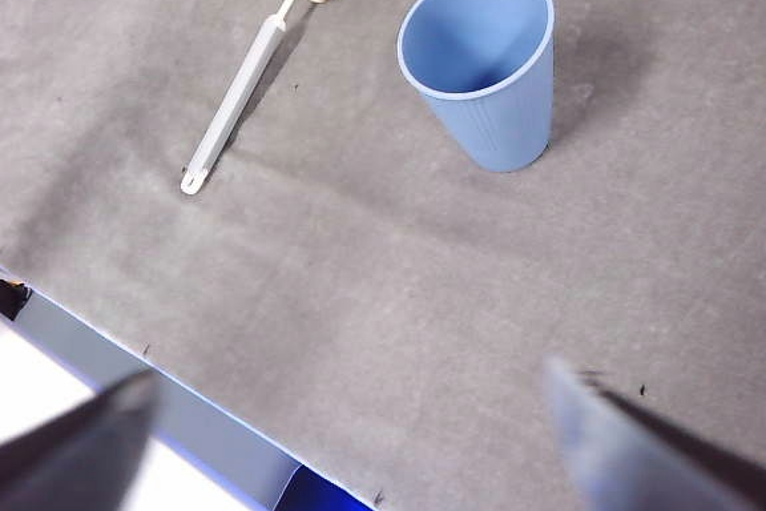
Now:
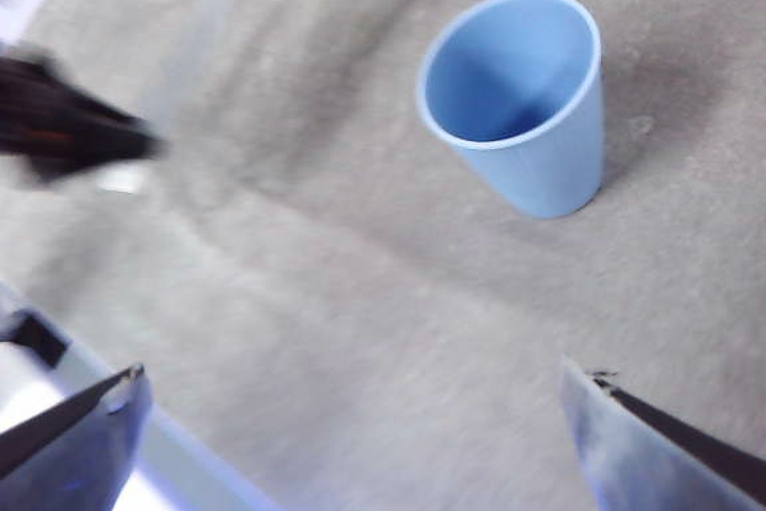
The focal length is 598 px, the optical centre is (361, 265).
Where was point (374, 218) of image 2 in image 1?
[348, 175]
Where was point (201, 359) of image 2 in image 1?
[184, 308]
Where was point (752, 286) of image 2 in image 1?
[672, 222]
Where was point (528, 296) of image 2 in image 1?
[489, 237]
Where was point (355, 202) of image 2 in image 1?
[330, 161]
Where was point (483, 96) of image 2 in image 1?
[450, 61]
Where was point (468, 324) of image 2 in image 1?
[437, 264]
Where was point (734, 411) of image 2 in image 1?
[659, 323]
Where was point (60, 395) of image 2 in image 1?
[38, 350]
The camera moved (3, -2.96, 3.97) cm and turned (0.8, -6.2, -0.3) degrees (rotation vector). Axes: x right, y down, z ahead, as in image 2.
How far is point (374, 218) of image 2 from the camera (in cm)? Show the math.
Match in image 1: (348, 175)
Lens distortion: small
Corrected for the turn = (348, 175) rotated by (-0.8, 6.2, 0.3) degrees = (413, 183)
Shift in x = 413 − 374 = 39 px
Pixels from centre = 413 − 361 = 52 px
Depth = (focal length × move right − pixels from centre × move ahead) / shift = (598 × 3 − 52 × 3.97) / 39 = (1794 − 206.44) / 39 = 1587.56 / 39 = 40.7 cm
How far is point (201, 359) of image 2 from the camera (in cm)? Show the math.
Match in image 1: (184, 308)
Lens distortion: small
Corrected for the turn = (184, 308) rotated by (-0.8, 6.2, 0.3) degrees = (252, 314)
Shift in x = 252 − 201 = 51 px
Pixels from centre = 252 − 361 = -109 px
Depth = (focal length × move right − pixels from centre × move ahead) / shift = (598 × 3 − (-109) × 3.97) / 51 = (1794 − (-432.73)) / 51 = 2226.73 / 51 = 43.7 cm
